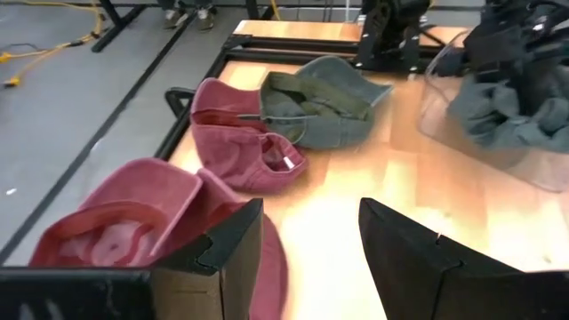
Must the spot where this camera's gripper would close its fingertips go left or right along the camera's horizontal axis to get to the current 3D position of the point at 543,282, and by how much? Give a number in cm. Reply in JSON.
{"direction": "right", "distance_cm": 2.7}

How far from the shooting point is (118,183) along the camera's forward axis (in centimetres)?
44.2

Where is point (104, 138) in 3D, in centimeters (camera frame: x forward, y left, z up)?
(182.0, 116.3, 15.6)

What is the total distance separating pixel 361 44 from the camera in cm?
63.4

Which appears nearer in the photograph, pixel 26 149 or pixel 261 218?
pixel 261 218

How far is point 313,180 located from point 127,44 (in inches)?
105.20

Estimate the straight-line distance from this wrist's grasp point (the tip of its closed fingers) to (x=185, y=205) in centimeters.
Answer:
32.0

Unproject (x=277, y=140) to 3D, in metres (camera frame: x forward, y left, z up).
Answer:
(0.463, 0.015, 0.036)

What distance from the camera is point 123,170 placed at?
1.466ft

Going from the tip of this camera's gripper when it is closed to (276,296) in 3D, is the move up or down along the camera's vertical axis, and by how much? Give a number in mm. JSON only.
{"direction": "down", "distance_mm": 133}

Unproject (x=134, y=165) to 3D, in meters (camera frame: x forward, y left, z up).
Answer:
(0.455, 0.242, -0.005)

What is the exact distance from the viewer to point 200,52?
228.5 cm

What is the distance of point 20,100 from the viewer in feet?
7.054

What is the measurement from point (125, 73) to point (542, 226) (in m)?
2.563

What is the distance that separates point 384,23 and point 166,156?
0.484 meters

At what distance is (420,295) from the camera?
6.9cm

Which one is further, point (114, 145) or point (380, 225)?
point (114, 145)

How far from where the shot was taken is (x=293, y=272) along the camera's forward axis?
1.295 feet

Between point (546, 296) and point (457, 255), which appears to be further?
point (457, 255)

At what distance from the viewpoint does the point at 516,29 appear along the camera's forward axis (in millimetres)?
310

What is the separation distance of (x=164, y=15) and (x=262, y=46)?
2.552m

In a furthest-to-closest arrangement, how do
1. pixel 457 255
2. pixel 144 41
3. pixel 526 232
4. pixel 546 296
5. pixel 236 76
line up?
pixel 144 41
pixel 236 76
pixel 526 232
pixel 457 255
pixel 546 296

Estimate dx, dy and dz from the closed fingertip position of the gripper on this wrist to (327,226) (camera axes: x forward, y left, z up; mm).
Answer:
(319, -50, -75)

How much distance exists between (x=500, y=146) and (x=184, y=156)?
1.637ft

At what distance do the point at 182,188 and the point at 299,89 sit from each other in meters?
0.279

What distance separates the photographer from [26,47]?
2.590m

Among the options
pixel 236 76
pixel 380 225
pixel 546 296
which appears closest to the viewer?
pixel 546 296
